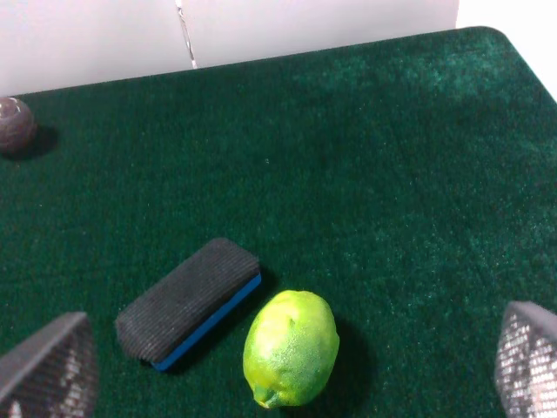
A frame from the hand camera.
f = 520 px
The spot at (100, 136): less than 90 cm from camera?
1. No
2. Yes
2
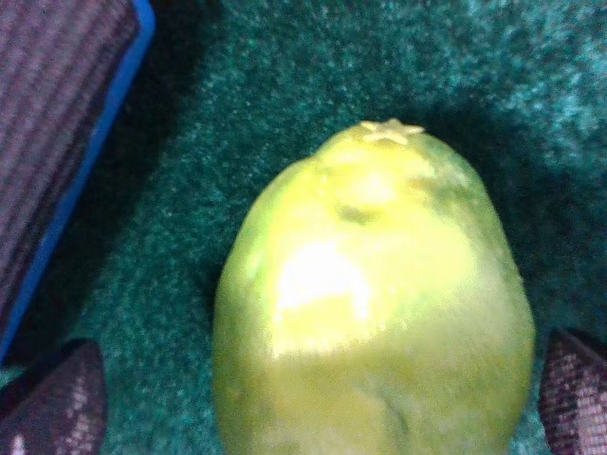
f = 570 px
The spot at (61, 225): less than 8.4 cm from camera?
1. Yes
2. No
2
